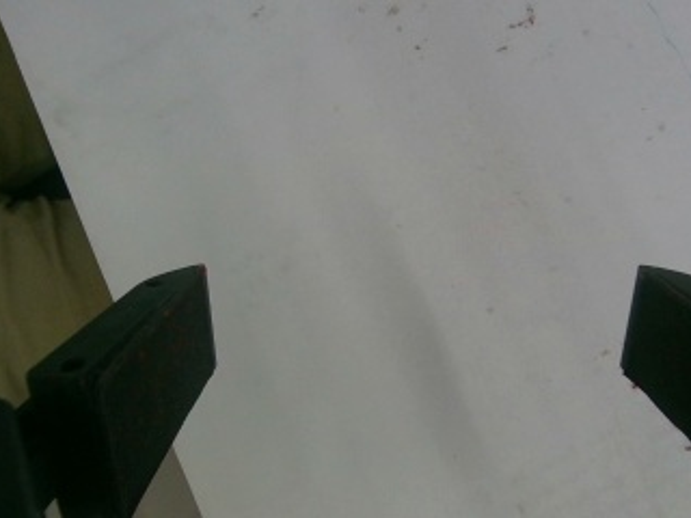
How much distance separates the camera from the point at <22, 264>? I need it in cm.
About 35.0 centimeters.
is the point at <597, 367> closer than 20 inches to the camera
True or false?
True.
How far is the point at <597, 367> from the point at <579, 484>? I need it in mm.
About 54 millimeters.
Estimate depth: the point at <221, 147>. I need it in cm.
About 23.5 centimeters.
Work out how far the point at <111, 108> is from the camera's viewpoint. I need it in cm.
About 24.1 centimeters.
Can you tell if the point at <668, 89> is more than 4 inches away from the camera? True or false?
True.
